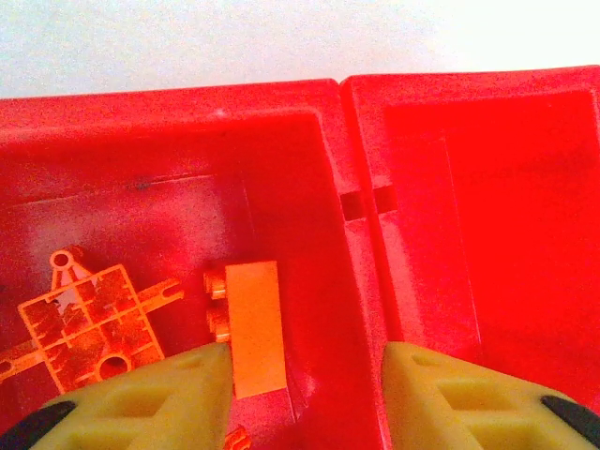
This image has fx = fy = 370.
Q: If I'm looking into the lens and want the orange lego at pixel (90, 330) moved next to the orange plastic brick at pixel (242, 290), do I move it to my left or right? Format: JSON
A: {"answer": "left"}
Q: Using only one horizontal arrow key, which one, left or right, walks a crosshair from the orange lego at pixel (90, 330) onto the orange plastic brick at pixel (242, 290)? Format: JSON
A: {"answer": "right"}
